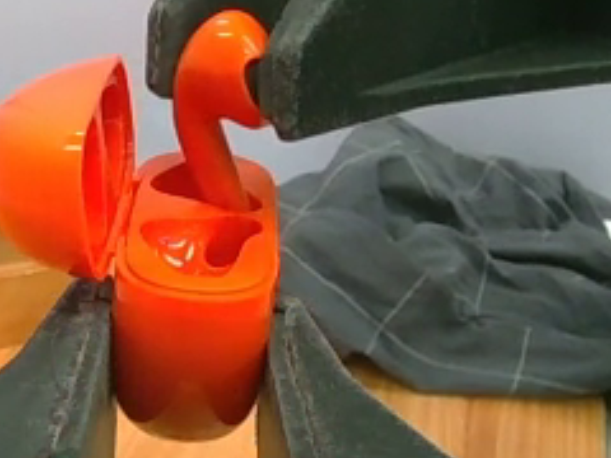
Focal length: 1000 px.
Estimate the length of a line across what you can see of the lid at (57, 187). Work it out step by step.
Real span ≈ 2.7 cm
Opposite edges: (57, 72), (57, 268)
Span in pixels = 268 - 72 = 196 px
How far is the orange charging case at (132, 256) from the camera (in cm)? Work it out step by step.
Real span ≈ 5.1 cm
Opposite edges: (120, 61), (143, 427)
Span in pixels = sqrt((143 - 120)^2 + (427 - 61)^2) = 367 px
Distance = focal length * real span / span in pixels = 1000 * 5.1 / 367 = 13.9 cm
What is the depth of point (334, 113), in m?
0.13
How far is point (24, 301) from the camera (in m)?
0.58
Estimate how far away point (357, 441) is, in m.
0.09
